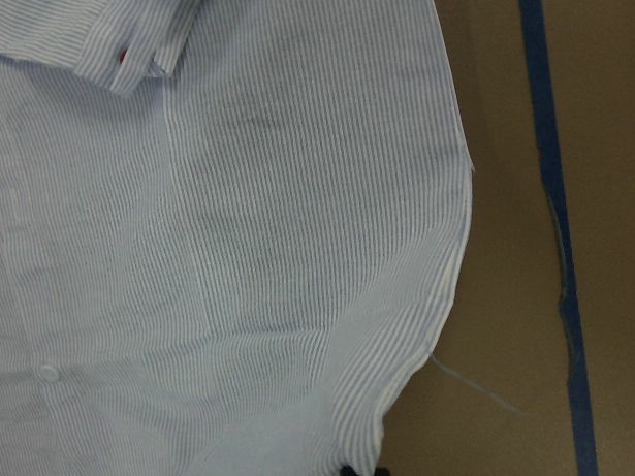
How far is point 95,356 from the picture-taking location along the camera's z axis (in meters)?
0.29

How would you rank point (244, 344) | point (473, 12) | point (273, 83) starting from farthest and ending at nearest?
point (244, 344), point (273, 83), point (473, 12)

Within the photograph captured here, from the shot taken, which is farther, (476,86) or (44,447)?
(44,447)

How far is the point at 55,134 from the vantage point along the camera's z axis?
0.919 feet

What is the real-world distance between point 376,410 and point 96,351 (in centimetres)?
19.7

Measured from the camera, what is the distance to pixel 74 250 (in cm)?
28.6

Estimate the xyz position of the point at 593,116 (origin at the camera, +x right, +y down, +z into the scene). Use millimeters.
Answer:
(127, -56, 218)

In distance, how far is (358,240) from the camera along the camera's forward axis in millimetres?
247

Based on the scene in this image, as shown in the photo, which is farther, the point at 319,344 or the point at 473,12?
the point at 319,344

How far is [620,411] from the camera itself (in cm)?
23.4

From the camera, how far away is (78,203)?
0.28m

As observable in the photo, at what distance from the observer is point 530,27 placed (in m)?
0.22

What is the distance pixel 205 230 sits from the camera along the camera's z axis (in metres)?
0.26

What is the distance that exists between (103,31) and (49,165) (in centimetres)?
8.9

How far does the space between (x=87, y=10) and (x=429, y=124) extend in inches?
7.38

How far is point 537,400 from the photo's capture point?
24.2 cm

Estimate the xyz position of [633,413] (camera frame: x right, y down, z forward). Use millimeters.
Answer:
(156, 87, 233)

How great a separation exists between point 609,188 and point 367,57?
0.428ft

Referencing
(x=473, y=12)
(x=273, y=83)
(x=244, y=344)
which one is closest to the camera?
(x=473, y=12)

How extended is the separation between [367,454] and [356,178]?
13.5 centimetres

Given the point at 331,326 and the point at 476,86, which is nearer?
the point at 476,86

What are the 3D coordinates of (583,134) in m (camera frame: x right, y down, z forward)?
(0.124, -0.048, 0.220)

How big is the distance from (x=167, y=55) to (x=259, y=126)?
2.37 inches
